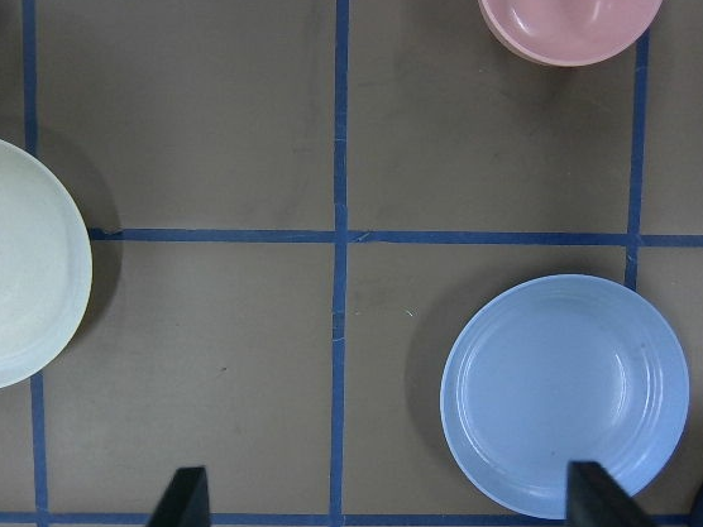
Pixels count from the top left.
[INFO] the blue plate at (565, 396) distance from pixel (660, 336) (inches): 3
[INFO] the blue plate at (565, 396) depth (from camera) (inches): 19
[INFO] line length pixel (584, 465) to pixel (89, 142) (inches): 17
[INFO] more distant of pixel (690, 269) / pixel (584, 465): pixel (690, 269)
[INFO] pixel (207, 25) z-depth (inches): 18
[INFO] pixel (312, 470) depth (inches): 19
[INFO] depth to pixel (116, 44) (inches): 18
